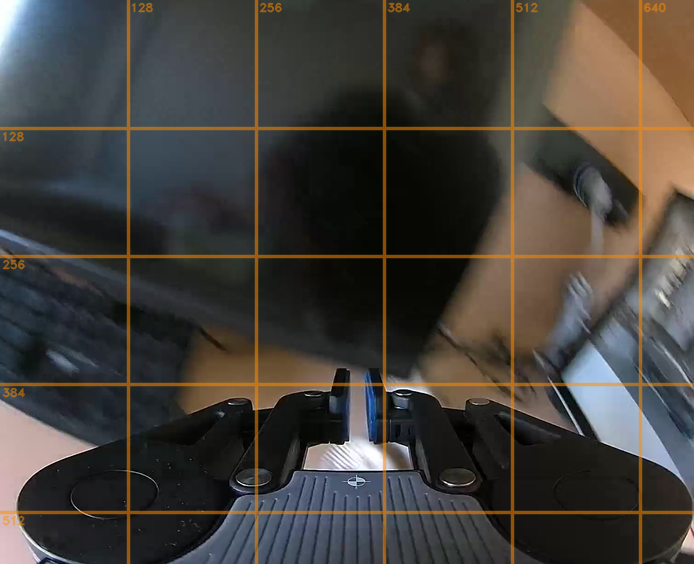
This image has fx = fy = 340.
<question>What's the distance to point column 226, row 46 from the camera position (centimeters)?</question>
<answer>17.2</answer>
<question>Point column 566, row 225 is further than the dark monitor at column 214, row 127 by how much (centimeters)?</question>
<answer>25.1</answer>
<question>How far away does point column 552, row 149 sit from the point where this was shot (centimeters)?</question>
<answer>37.9</answer>
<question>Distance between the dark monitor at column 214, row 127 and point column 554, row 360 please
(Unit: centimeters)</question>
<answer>60.9</answer>
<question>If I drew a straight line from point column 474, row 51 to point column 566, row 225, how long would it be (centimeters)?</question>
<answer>36.9</answer>
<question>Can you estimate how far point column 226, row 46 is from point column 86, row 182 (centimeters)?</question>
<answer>14.1</answer>
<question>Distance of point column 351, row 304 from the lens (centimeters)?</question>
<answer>24.8</answer>
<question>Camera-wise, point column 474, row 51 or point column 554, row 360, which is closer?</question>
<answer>point column 474, row 51</answer>
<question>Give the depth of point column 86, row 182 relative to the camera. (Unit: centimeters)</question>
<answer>19.7</answer>
